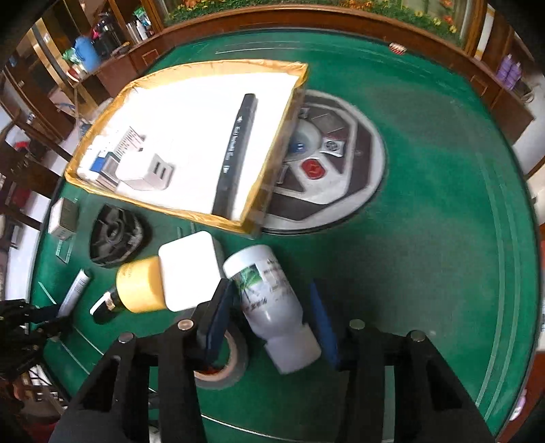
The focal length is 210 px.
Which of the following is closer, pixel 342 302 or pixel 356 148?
pixel 342 302

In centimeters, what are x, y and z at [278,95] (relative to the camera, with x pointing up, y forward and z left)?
(14.4, 19.3, -0.7)

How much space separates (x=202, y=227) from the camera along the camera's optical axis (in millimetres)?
167

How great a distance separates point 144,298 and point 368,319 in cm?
15.7

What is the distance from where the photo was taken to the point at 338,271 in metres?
0.145

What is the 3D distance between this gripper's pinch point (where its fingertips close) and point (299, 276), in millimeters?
26

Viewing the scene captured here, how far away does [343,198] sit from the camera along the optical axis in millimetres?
164

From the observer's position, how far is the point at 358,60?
0.254 meters

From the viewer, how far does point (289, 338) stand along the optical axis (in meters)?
0.106

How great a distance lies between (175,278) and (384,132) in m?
0.243

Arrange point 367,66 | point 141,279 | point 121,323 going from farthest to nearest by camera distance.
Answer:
point 367,66 → point 121,323 → point 141,279

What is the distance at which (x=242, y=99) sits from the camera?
0.185 m

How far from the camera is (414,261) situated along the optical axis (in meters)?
0.139

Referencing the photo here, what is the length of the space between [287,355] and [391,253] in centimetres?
10.8

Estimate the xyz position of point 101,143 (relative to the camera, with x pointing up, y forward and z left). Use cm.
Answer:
(11.0, 18.5, 21.9)

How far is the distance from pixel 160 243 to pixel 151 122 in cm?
17.9

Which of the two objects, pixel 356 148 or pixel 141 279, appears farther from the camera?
pixel 356 148

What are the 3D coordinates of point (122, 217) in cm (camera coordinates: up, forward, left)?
(1.1, 15.9, 13.8)

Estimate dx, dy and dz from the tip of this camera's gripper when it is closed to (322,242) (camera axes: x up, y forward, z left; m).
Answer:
(0.026, 0.025, -0.037)

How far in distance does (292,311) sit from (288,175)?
11.3 centimetres

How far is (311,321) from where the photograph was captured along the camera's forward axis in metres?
0.134

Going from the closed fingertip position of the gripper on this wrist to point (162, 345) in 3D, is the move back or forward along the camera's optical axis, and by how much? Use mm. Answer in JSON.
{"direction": "back", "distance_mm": 68}

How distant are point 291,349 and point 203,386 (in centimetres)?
7.2

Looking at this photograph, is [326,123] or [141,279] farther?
[326,123]

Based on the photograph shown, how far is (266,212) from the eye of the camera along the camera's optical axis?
16.6 cm

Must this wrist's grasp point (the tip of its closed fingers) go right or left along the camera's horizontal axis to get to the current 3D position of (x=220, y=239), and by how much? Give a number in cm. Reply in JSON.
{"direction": "left", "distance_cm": 4.2}

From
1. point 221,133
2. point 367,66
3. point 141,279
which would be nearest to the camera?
point 141,279
